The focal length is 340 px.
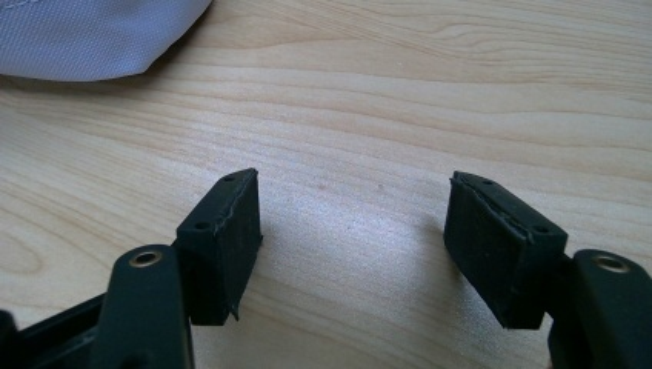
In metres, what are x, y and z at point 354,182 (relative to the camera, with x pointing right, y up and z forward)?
(0.010, 0.001, 0.117)

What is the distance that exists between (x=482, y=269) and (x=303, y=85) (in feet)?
0.324

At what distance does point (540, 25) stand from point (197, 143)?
0.167 metres

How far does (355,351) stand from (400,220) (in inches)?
1.65

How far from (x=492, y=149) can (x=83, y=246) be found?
0.144 m

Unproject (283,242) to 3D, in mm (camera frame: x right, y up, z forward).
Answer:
(-13, -18, 106)

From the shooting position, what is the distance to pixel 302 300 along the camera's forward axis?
9.8 cm

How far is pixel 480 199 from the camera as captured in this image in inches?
3.04

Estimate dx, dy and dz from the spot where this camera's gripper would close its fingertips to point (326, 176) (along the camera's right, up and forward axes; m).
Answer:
(-0.008, 0.009, 0.006)

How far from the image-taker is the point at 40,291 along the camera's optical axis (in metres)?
0.099

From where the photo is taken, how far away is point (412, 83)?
0.459 ft

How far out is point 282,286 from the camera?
100 millimetres

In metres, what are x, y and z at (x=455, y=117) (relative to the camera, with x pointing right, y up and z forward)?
(0.051, 0.026, 0.131)

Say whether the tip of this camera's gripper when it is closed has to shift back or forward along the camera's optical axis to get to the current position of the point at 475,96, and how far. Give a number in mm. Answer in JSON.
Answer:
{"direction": "forward", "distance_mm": 24}

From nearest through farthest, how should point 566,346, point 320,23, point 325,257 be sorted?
point 566,346, point 325,257, point 320,23

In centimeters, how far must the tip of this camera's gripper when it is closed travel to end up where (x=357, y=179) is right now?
1.0

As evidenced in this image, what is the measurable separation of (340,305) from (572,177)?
9.4 centimetres

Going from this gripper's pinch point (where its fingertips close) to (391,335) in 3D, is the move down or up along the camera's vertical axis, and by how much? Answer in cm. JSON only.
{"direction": "down", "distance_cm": 3.6}

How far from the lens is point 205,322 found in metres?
0.067

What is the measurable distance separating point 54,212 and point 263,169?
7.1 cm

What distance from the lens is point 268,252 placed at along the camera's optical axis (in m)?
0.105

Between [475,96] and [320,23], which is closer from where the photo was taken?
[475,96]

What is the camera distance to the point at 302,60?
0.147 metres

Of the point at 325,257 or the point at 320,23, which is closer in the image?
the point at 325,257

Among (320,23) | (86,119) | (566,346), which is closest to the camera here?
(566,346)

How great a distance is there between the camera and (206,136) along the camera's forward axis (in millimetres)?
127
